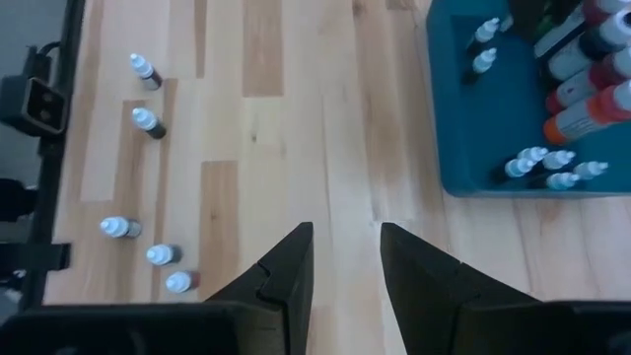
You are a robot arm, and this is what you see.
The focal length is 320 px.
1. Which way, right or left, would the white bottle cap located at (178, 282) travel in the picture if someone kicked it straight away from the red-bodied bottle located at (607, 73)?
Left
2. For an observer opposite the camera and looking at it, does the red-bodied bottle located at (607, 73) appear to the right of the white bottle cap located at (178, 282)?
No
